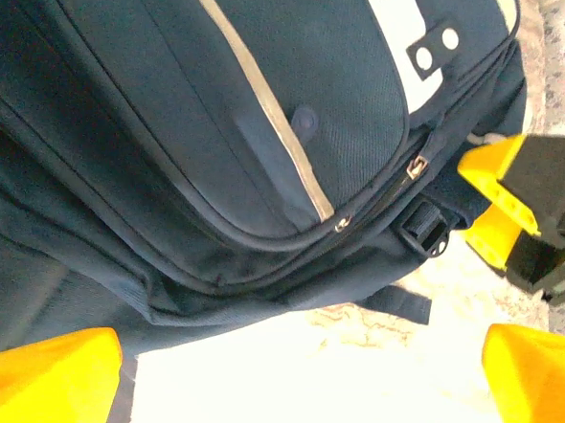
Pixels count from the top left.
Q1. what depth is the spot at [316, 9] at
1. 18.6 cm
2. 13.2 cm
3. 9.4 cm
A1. 1. 18.6 cm

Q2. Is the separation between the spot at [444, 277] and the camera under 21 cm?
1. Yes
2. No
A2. 2. No

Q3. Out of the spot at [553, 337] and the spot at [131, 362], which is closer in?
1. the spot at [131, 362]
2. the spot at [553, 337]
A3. 2. the spot at [553, 337]

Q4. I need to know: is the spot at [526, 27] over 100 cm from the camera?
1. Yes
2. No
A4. 2. No

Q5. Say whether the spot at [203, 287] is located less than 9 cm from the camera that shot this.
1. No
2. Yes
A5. 1. No

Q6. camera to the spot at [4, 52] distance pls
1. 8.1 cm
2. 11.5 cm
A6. 2. 11.5 cm

